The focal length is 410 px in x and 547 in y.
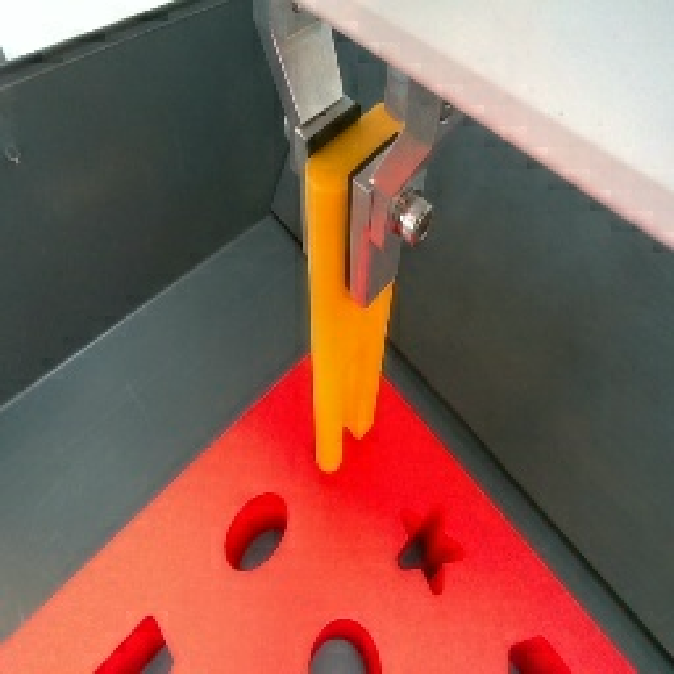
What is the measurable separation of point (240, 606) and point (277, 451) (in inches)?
2.60

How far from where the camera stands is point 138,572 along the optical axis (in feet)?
0.69

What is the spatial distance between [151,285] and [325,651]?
0.25 metres

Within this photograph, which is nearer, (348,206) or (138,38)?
(348,206)

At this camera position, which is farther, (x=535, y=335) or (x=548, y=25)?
(x=535, y=335)

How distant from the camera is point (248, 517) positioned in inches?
9.43

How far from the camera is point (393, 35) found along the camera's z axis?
76mm

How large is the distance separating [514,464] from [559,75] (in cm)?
27.0

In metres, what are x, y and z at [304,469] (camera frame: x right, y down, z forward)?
(-0.015, 0.059, 0.242)

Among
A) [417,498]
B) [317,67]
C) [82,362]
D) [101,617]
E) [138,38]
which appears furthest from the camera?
[82,362]

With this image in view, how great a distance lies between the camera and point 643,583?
0.25m

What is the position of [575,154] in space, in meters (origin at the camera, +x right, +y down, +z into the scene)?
(0.038, -0.021, 0.064)

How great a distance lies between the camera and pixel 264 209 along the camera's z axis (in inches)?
16.01

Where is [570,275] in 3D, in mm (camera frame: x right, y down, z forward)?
(161, -31, 273)

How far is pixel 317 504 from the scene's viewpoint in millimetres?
233

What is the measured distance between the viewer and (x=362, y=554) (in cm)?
22.2

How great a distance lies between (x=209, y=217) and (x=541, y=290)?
27.3cm

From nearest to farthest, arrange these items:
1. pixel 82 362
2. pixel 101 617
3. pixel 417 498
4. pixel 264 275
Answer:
pixel 101 617
pixel 417 498
pixel 82 362
pixel 264 275

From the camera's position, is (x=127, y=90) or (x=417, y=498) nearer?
(x=417, y=498)

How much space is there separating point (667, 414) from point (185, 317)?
1.134 ft

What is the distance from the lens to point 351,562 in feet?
0.72

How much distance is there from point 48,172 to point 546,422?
36.2 cm

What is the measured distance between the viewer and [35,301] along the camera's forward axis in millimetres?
295
